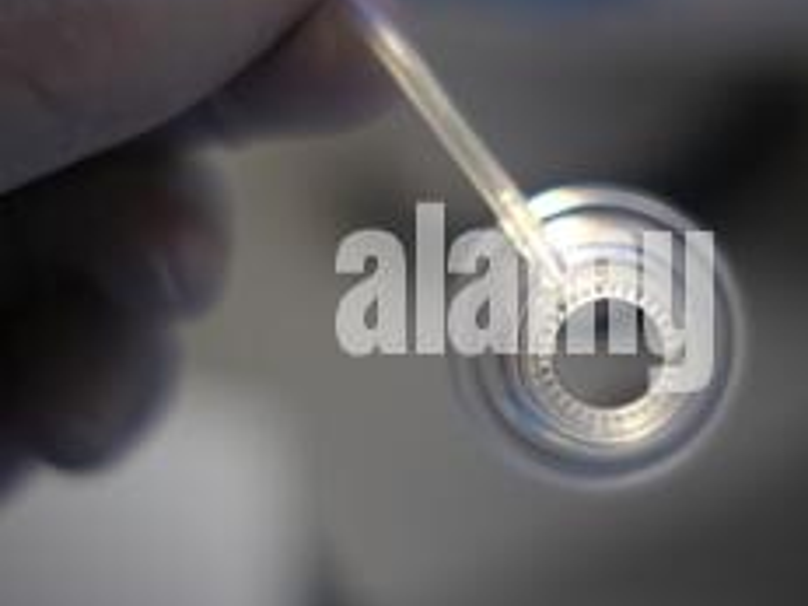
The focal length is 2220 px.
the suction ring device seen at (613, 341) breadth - 2 centimetres.
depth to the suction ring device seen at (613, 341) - 18 centimetres.
